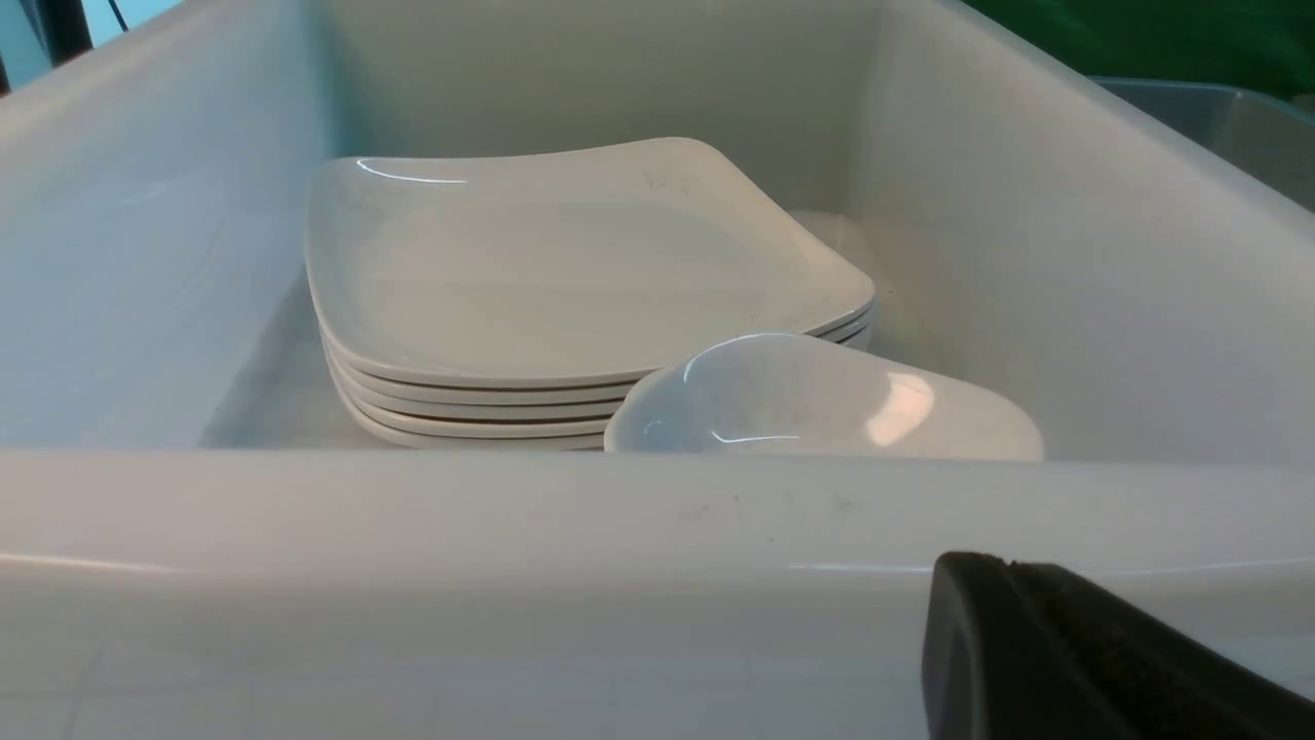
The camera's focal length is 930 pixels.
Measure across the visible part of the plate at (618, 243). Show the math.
Actual span ≈ 23.6 cm
Edge pixels: (309, 282), (830, 249)
Span in the image = √((830 - 309)² + (282 - 249)²) = 522 px
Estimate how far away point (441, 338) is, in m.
0.38
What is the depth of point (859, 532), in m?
0.14
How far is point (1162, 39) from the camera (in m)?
0.61
